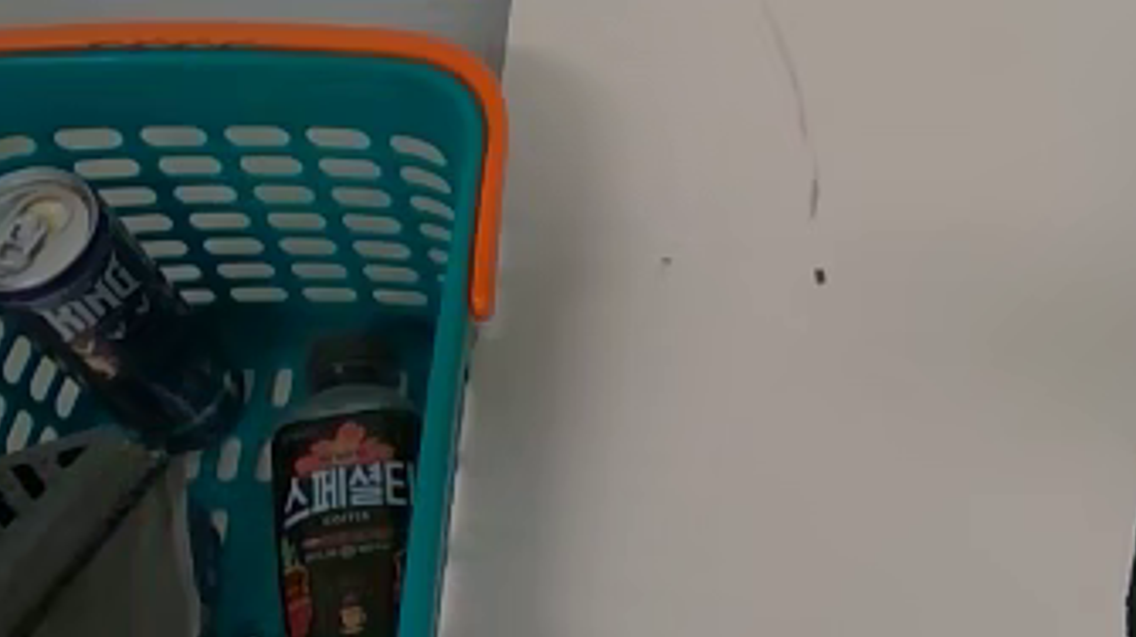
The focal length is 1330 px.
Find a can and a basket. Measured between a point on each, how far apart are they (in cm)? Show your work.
Can: at (42, 249), depth ≈ 48.8 cm
Basket: at (303, 167), depth ≈ 54.4 cm
Gap in the image plane ≈ 8.7 cm
Depth gap = 54.4 − 48.8 = 5.6 cm
Straight-line distance = √(gap in the image plane² + depth gap²) = √(8.7² + 5.6²) = 10.3 cm
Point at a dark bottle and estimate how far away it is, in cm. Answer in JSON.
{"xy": [350, 445], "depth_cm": 54.1}
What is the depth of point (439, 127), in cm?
50.0
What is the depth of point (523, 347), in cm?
48.4
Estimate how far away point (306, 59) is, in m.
0.490
